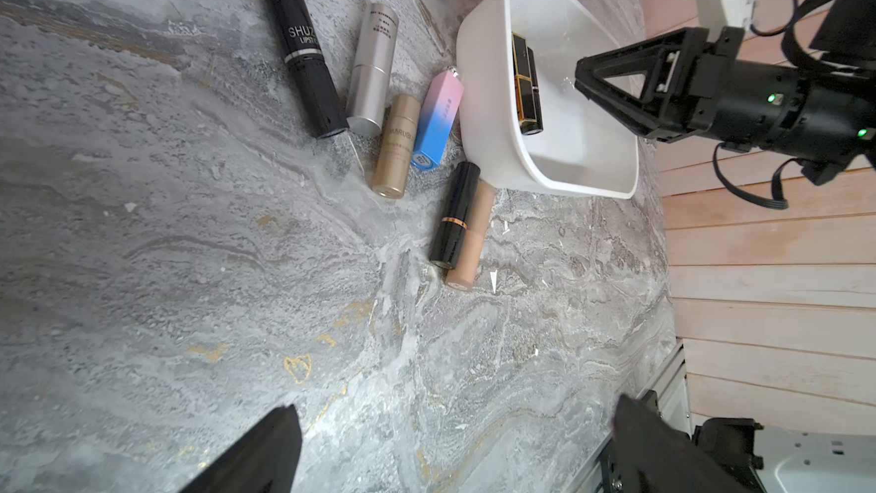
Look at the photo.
gap between jaw tips and the white storage box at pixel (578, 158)?
36.4 centimeters
gap between jaw tips and the small black lipstick at pixel (307, 67)?
17.1 centimeters
gap between jaw tips and the silver tube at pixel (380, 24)?
20.5 centimeters
